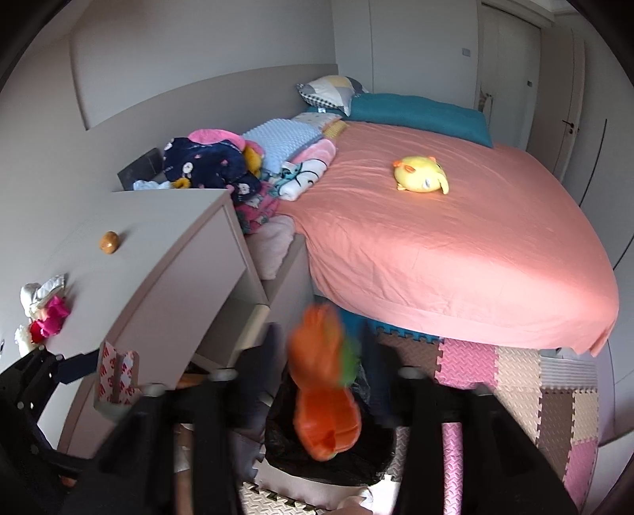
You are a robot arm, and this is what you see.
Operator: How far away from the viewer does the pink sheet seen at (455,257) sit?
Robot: 64.0 centimeters
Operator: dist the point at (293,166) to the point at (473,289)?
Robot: 74.6 centimeters
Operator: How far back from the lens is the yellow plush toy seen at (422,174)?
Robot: 77.2 centimeters
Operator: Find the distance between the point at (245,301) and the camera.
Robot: 60.0 centimeters
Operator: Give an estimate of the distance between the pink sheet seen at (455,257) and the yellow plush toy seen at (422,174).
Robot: 33.4 centimeters
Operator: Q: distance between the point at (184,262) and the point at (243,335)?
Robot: 28.2 centimeters
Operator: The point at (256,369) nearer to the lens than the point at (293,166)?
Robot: yep
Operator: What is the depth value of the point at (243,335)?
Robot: 53.8 centimeters
